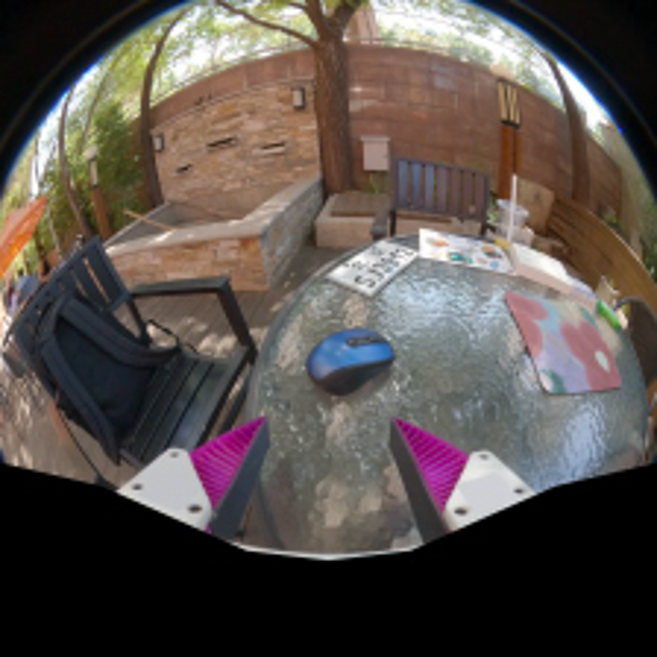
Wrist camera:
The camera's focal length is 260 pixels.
Query: What is the depth value of point (318,394)? (in meters) Number only.
Result: 0.25
Query: I'm wondering how far point (435,517) is from point (277,297). (in meters) Number only.
Result: 1.64
Query: what depth is point (277,297) at
(in meters) Number only.
Result: 1.64
Query: Which one is closer up, point (171,432) or point (151,206)?
Result: point (171,432)
Query: From this vantage point, how far off is point (212,183)? (in meters) Number only.
Result: 2.89
Query: How much distance separates the camera from point (244,200)? (in meters) Number only.
Result: 3.02
